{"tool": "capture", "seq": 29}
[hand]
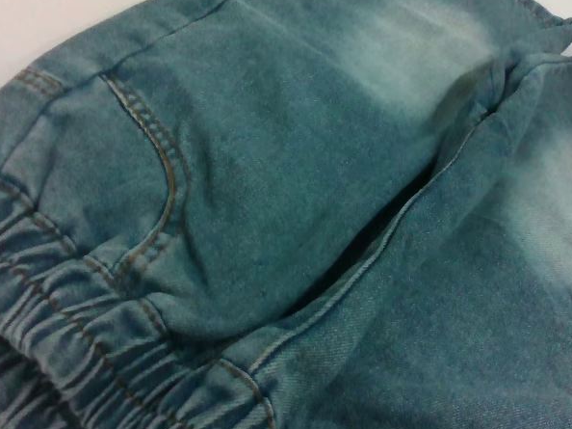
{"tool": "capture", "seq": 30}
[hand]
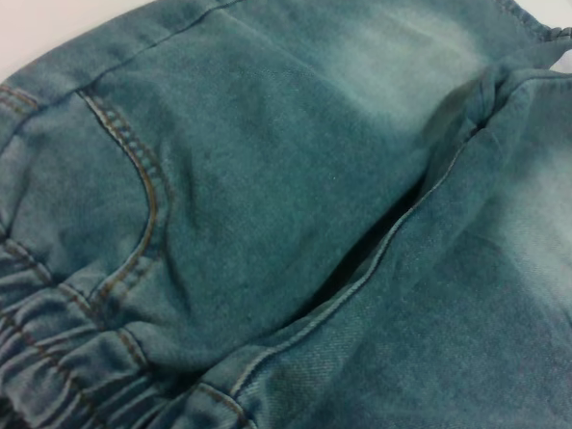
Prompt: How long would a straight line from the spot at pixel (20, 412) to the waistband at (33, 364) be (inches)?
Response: 0.6 inches

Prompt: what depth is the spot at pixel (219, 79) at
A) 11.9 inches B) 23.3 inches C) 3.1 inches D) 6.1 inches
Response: A

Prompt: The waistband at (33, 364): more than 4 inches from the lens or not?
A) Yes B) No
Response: A

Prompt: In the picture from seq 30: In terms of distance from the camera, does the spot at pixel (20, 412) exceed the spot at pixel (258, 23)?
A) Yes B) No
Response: B

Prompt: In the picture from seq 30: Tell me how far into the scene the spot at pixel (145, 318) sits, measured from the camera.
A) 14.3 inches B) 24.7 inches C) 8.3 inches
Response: C

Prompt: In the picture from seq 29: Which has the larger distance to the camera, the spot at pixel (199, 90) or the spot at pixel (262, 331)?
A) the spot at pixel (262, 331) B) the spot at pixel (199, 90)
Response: B

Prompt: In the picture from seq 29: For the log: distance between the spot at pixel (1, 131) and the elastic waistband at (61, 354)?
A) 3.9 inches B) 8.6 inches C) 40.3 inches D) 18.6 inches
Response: A

